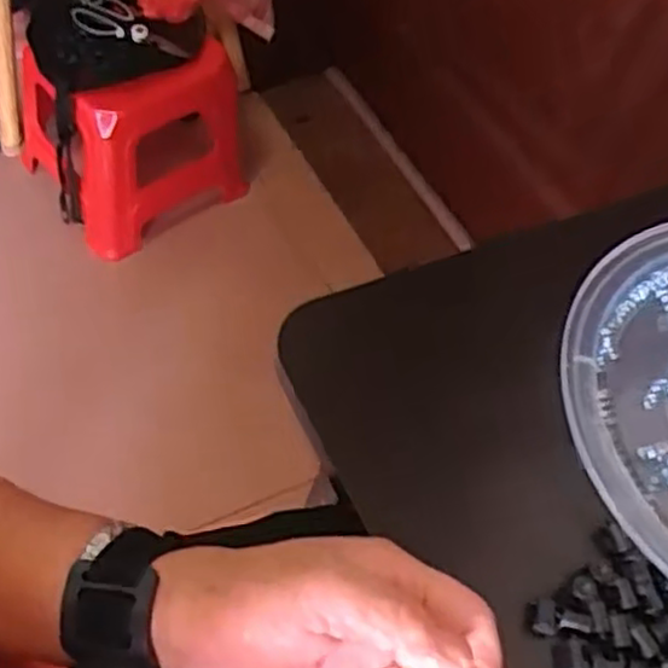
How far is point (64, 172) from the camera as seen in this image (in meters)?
1.314

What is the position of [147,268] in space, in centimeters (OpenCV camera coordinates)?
(-31.3, -11.0, 135.1)

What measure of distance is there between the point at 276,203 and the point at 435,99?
39.1cm

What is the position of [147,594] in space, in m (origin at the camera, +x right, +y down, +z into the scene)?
(-0.068, 0.095, 0.294)

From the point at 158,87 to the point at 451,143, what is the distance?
644 millimetres

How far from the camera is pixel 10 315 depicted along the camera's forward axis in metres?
1.300

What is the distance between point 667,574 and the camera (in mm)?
368

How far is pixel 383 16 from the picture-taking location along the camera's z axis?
4.556 feet

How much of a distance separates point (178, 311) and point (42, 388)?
0.857 ft

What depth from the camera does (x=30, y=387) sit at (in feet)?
4.335

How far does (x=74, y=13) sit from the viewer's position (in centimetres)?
121.8

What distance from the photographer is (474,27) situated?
1401mm

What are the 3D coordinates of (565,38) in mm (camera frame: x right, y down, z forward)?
(341, -443, 1290)

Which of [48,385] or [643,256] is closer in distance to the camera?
[643,256]

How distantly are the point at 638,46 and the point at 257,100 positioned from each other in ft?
2.436

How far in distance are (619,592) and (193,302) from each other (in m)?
1.090

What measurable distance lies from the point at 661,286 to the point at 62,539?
0.328m

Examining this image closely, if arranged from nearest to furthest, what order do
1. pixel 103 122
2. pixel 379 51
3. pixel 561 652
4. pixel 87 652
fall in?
pixel 87 652
pixel 561 652
pixel 103 122
pixel 379 51

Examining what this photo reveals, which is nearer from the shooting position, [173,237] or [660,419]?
[660,419]

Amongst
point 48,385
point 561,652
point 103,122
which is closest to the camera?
point 561,652

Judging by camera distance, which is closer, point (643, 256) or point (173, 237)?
point (643, 256)

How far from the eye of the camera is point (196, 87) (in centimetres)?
121.3

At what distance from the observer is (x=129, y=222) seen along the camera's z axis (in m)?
1.297
